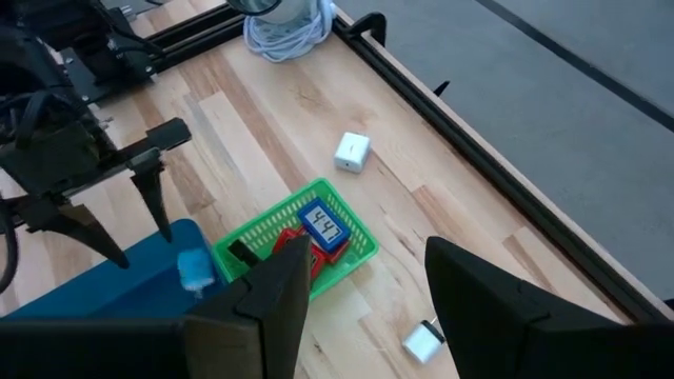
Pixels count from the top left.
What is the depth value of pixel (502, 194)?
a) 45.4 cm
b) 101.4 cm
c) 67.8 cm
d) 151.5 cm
a
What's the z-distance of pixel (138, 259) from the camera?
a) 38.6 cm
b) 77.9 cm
a
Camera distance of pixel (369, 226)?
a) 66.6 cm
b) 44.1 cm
b
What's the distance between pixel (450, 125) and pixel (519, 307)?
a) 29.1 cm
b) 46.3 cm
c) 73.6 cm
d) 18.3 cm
b
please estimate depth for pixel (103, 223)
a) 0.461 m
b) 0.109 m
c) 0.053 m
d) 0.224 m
a
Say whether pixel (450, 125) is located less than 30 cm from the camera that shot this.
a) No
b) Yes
a
